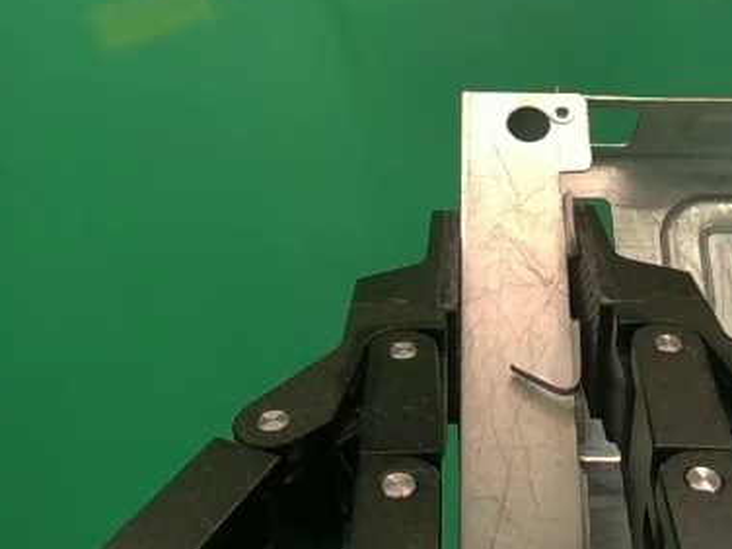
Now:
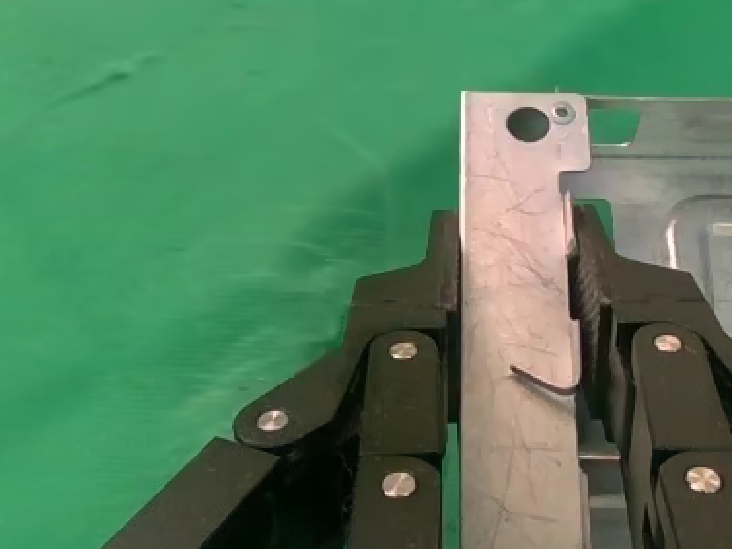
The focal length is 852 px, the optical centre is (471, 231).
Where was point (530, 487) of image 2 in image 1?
moved
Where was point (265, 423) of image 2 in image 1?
on the gripper
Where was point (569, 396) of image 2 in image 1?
moved
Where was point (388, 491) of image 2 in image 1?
on the gripper
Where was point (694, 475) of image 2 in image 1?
on the gripper
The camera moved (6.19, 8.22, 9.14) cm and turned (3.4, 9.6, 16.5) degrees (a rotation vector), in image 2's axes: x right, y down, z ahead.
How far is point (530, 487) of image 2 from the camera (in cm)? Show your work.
Same point in image 1: it moved, so can't triangulate
Depth by eye ~ 12.1 cm
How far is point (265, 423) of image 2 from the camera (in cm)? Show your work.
Same point in image 1: it moves with the camera, so can't triangulate
Depth by eye ~ 9.5 cm
